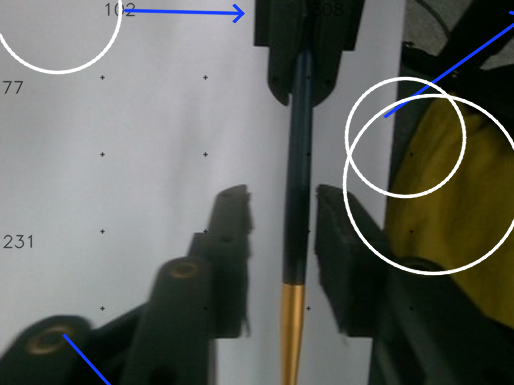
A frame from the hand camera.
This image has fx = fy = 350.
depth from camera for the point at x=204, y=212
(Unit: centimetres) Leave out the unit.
16.6
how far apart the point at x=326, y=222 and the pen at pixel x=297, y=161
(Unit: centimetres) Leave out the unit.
1.8
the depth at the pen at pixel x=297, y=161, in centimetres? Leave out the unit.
9.5
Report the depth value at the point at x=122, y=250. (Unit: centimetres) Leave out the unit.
15.5
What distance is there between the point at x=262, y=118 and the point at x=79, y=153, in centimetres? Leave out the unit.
9.1
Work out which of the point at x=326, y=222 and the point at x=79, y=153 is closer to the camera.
point at x=326, y=222
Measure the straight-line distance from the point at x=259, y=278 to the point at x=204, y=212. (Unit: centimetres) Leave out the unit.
4.0
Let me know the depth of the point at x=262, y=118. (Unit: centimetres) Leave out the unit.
18.1
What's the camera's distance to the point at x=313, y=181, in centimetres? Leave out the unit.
17.9
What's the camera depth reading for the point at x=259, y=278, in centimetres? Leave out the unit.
16.3
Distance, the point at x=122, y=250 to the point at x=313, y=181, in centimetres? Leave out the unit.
9.8
